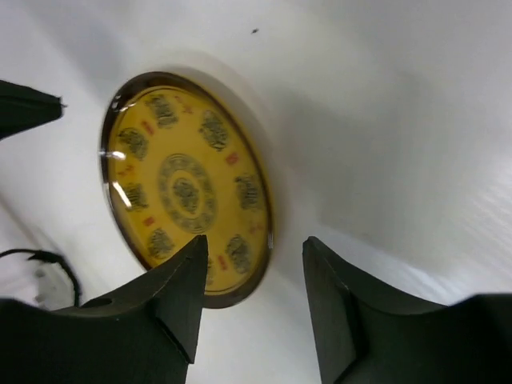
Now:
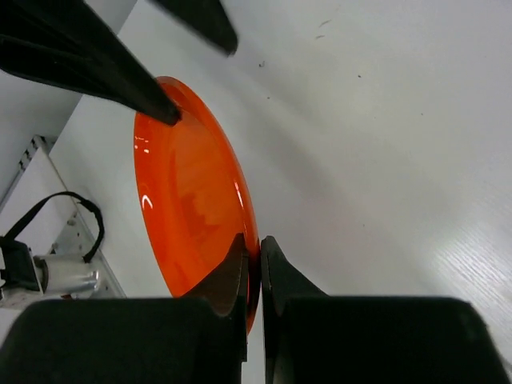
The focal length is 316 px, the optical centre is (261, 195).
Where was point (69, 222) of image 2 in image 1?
[39, 269]
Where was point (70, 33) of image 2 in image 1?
moved
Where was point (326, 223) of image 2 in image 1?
hidden
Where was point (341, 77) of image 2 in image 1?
out of view
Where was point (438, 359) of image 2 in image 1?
on the gripper
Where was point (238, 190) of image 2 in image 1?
moved
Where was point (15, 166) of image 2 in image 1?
out of view
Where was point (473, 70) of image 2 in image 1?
out of view
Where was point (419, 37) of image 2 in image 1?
out of view
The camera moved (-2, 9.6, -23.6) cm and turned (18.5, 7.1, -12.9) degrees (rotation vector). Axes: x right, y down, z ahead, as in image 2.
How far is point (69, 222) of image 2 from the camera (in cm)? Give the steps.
In image 1: (39, 269)
Lens distortion: small
Corrected for the turn = (39, 269) rotated by (-18.5, -7.1, 12.9) degrees = (-85, 332)
Parallax in x = -85 − 69 = -154 px
Pixels from centre = -85 − 261 = -346 px
Depth = (focal length × move right − pixels from centre × move ahead) ÷ parallax = (316 × (-2) − (-346) × (-23.6)) ÷ (-154) = (-632 − 8165.6) ÷ (-154) = -8797.6 ÷ (-154) = 57.1 cm
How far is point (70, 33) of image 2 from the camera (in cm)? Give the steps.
In image 1: it moved, so can't triangulate
Depth ≈ 10.9 cm
